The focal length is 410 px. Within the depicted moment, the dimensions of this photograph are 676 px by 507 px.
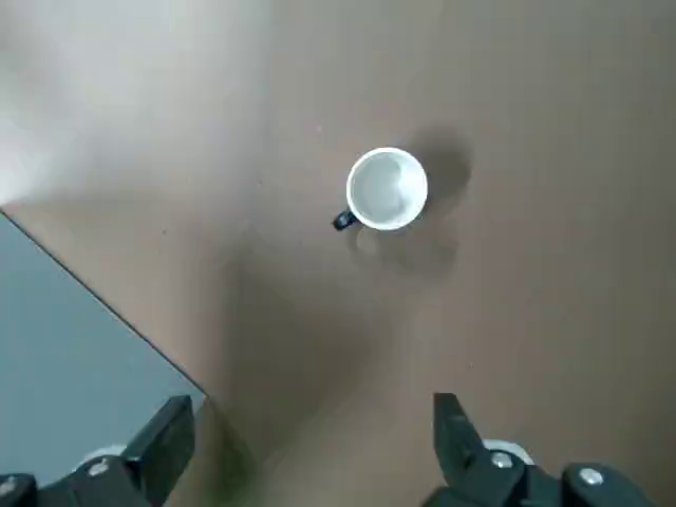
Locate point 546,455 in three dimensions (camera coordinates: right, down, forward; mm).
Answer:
(316, 306, 618)

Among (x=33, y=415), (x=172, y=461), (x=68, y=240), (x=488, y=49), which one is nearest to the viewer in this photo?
(x=172, y=461)

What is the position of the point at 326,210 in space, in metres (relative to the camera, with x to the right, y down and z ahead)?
(-0.017, -0.062, 0.569)

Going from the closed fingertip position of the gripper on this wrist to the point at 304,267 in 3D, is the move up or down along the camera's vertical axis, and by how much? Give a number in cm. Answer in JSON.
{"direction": "up", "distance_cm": 3.7}

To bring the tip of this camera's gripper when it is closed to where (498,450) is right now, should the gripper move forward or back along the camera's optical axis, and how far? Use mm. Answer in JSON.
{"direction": "back", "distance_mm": 55}

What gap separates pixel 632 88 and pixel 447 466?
0.626 m

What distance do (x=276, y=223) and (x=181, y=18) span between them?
29.5 centimetres

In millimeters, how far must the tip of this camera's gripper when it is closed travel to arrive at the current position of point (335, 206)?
430

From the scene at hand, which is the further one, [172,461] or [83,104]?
[83,104]

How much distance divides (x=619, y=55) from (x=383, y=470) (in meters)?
0.673

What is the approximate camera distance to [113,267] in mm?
579

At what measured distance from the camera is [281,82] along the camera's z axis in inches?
21.46

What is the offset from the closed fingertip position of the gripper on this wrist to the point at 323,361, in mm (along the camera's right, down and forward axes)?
(-14, 101, 443)

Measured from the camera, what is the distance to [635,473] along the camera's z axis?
0.621m

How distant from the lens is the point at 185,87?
21.49 inches

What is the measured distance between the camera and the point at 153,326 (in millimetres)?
591

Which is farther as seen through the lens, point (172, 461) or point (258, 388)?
point (258, 388)

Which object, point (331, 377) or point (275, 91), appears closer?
point (275, 91)

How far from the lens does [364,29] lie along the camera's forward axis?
0.535 m

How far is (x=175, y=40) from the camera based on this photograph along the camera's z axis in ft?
1.763

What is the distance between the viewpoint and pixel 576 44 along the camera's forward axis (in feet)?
1.763

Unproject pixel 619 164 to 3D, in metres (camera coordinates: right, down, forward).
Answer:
(0.386, -0.126, 0.558)

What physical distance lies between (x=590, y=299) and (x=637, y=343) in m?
0.100

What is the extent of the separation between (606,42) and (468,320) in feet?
1.361

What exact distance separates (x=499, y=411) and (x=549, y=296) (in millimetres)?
187

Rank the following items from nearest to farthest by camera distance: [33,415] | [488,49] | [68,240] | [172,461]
1. [172,461]
2. [33,415]
3. [488,49]
4. [68,240]

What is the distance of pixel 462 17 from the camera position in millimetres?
533
